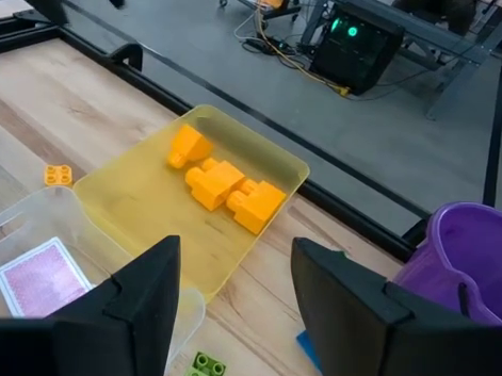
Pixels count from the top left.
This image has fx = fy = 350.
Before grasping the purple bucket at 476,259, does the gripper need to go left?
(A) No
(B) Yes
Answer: A
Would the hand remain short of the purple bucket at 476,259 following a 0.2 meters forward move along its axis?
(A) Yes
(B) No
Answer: A
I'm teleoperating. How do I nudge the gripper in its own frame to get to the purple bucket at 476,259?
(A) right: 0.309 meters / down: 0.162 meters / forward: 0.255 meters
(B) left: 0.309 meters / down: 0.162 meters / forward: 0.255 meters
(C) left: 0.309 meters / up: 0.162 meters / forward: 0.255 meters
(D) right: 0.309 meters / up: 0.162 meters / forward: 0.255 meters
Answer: A
